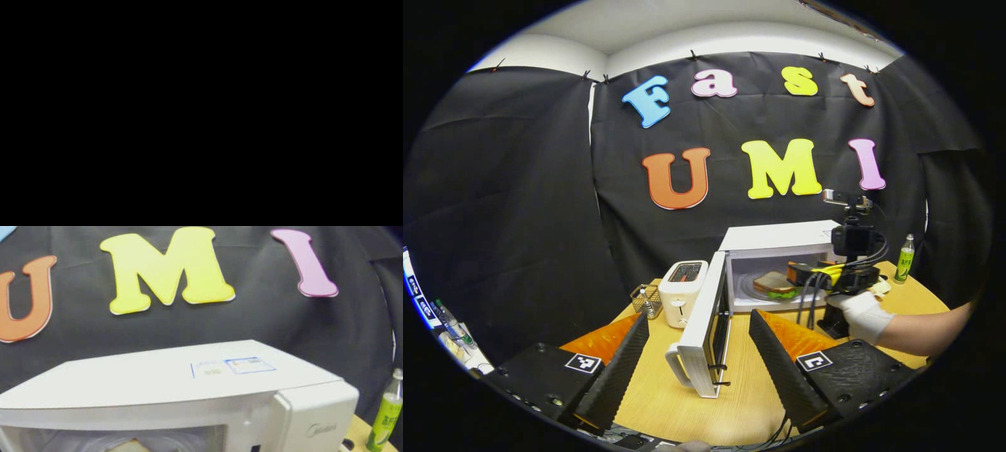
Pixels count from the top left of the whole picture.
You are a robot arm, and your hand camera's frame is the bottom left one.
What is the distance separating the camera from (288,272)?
623mm

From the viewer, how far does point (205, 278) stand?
2.006 feet

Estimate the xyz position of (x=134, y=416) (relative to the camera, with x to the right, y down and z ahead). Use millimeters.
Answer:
(-52, 71, 151)

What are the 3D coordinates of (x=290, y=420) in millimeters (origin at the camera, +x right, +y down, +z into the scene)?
(74, 63, 141)

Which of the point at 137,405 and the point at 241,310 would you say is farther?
the point at 241,310

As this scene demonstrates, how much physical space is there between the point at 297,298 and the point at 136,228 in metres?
0.56

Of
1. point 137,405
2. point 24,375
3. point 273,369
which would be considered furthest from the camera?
point 24,375

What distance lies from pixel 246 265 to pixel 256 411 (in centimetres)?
57.2

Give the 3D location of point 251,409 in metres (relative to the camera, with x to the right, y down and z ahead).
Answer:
(0.046, 0.063, 0.166)

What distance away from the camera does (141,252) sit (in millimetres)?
586

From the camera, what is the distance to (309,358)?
0.63 metres

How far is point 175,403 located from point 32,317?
2.125 feet

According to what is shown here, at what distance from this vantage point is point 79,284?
0.55 metres

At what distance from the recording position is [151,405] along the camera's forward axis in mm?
151

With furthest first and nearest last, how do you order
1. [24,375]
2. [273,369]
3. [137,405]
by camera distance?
[24,375], [273,369], [137,405]

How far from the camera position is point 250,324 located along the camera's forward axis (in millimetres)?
615

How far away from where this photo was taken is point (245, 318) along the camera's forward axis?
614 mm

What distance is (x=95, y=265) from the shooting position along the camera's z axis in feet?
1.83

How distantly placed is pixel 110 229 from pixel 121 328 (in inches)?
15.62

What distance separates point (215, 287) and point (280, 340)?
259 mm

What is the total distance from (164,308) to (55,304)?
0.34m

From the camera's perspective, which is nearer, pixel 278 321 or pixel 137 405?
pixel 137 405

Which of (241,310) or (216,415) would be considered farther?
(241,310)
